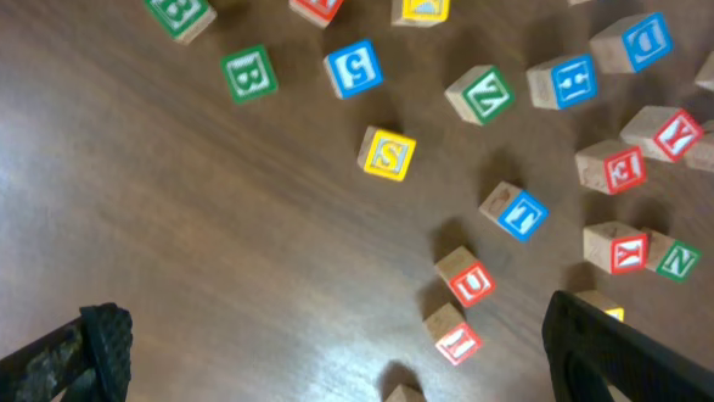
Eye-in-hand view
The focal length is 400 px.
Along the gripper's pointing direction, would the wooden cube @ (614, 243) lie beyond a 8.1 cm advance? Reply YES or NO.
YES
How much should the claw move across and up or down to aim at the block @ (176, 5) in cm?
Left 9.2 cm, up 6.4 cm
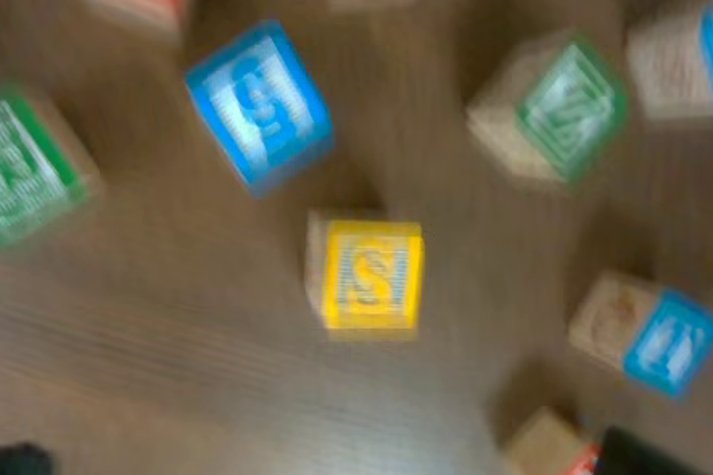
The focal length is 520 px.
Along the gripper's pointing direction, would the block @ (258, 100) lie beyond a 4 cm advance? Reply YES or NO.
YES
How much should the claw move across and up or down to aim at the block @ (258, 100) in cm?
Left 1.3 cm, up 5.4 cm
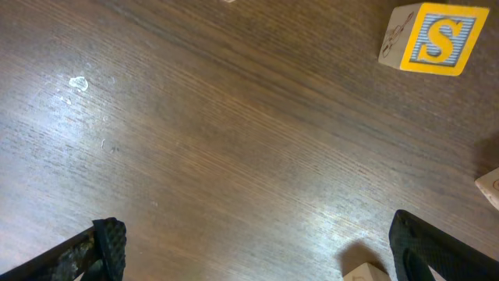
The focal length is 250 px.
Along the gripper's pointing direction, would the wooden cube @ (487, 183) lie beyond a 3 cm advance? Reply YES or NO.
YES
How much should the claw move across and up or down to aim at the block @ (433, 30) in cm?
Right 8.7 cm, up 6.7 cm
